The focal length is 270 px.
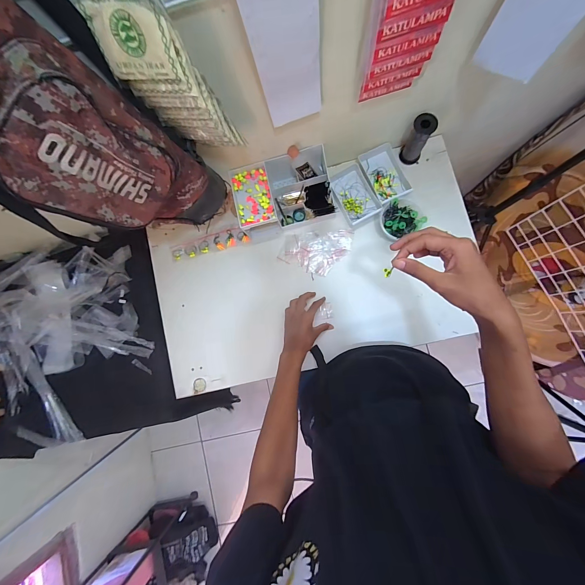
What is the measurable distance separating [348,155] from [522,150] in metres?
0.599

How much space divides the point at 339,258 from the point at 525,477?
50.1 centimetres

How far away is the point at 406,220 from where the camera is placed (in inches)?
24.86

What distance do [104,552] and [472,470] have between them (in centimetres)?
140.5

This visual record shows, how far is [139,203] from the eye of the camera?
43.1 centimetres

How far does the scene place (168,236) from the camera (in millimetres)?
753

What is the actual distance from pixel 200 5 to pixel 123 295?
0.641 m

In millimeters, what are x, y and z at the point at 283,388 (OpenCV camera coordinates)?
(-17, 183, 523)

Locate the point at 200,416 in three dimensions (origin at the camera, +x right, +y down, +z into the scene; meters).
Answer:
(-0.470, 0.633, 1.394)

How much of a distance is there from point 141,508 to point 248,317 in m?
1.167

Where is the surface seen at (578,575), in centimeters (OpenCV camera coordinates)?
(18.1, 18.0, 17.3)

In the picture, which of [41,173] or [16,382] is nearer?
[41,173]

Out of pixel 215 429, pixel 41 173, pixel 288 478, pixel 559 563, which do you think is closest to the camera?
pixel 559 563

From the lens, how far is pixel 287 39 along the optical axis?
360 millimetres

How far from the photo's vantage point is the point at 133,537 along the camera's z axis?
1129 mm

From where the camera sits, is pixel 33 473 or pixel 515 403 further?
pixel 33 473

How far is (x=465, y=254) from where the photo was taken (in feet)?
1.031

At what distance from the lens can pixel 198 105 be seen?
365mm

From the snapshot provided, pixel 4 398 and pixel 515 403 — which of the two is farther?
pixel 4 398

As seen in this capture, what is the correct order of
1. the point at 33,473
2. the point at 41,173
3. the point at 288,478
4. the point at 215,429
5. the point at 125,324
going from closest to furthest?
1. the point at 41,173
2. the point at 288,478
3. the point at 125,324
4. the point at 33,473
5. the point at 215,429

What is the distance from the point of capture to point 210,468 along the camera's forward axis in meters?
1.352

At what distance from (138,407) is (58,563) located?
72.5 centimetres

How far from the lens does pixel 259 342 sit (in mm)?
724
